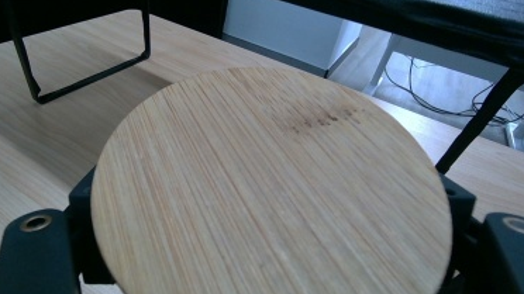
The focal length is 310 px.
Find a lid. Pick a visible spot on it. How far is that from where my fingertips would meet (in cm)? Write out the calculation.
Where the fingertips would meet: pixel (250, 155), depth ≈ 11.2 cm
Lid: pixel (273, 180), depth ≈ 7.0 cm
Ahead = object depth - fingertip depth = 7.0 - 11.2 = -4.2 cm
Right of the fingertips ≈ 0.2 cm
Down from the fingertips ≈ 0.3 cm
Total distance = sqrt(ahead^2 + right^2 + down^2) = sqrt((-4.2)^2 + 0.2^2 + 0.3^2) = 4.2 cm
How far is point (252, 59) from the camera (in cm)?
56.0
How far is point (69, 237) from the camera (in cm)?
6.7
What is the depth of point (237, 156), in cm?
7.4
